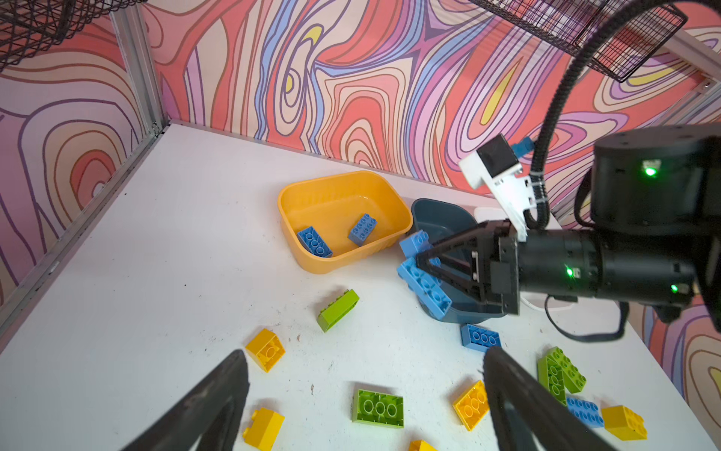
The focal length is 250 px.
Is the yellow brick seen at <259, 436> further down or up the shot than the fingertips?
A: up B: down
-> B
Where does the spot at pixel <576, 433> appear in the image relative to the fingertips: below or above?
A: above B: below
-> B
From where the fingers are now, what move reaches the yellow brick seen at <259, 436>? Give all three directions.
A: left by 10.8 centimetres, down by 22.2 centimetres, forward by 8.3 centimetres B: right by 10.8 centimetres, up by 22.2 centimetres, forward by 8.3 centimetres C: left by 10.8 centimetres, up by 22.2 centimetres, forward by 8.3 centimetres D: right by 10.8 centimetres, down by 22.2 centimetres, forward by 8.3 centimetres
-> A
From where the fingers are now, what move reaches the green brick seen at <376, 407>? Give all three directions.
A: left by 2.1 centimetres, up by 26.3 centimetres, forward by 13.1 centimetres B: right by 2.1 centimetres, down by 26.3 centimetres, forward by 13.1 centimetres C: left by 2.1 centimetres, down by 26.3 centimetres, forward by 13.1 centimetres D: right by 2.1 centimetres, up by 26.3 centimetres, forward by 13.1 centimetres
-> B
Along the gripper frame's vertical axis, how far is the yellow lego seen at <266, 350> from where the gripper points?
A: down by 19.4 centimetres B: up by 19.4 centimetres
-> A
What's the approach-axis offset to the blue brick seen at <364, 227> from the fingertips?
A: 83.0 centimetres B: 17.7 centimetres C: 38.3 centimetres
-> C
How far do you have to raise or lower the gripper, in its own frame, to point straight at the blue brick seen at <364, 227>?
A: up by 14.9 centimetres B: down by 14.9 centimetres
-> B
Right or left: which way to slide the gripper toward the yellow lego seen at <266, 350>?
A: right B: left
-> B
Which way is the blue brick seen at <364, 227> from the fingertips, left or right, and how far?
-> Right by 0.9 centimetres.
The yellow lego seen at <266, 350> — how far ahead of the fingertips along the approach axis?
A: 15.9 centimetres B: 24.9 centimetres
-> A
